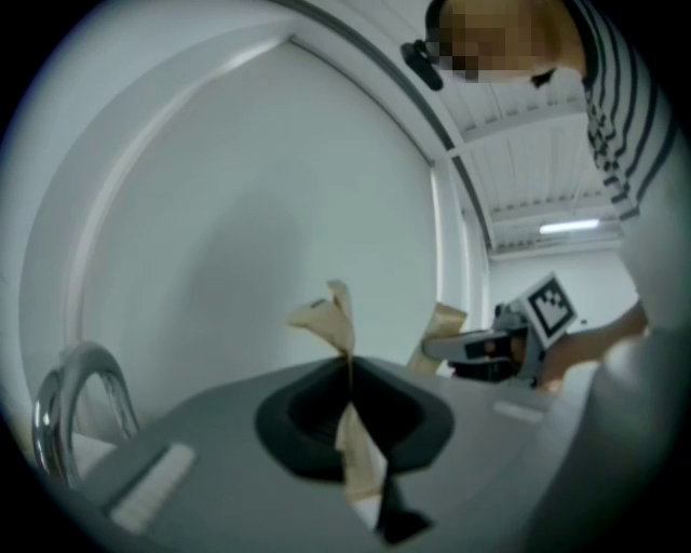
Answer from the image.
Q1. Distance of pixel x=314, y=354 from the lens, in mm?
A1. 414 mm

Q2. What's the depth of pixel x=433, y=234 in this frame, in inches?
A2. 43.2 in

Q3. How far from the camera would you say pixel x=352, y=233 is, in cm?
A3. 54.9 cm

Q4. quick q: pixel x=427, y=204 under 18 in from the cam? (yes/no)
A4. no

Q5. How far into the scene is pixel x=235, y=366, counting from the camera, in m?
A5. 0.284 m

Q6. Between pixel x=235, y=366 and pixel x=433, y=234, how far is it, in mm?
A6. 1294 mm

